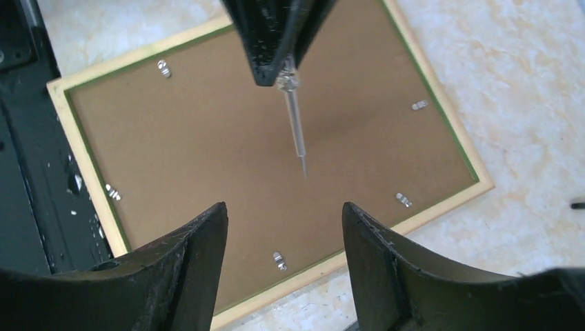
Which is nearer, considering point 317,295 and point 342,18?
point 317,295

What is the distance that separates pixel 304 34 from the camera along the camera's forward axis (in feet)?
0.53

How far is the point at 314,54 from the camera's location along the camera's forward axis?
378mm

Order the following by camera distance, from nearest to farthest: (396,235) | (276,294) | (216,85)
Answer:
1. (396,235)
2. (276,294)
3. (216,85)

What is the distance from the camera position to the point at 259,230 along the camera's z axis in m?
0.34

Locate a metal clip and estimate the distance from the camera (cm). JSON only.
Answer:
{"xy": [279, 260], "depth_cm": 34.0}

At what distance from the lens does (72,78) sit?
1.137ft

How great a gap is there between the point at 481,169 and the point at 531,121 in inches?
4.46

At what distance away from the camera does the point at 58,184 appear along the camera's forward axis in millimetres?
345

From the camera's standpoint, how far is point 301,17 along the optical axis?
141 mm

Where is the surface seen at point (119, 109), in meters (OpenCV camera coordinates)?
(-0.206, -0.069, 0.352)

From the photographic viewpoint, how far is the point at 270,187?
0.35 meters

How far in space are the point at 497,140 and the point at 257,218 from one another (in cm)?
33.0

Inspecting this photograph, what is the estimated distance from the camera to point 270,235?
0.34m

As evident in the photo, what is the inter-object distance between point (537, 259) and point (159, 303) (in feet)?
1.53

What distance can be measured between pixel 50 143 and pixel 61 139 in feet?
0.04

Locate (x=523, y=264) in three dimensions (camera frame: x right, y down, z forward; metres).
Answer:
(0.292, 0.122, 0.372)

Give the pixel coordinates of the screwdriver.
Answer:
(296, 131)

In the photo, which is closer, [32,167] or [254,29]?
[254,29]
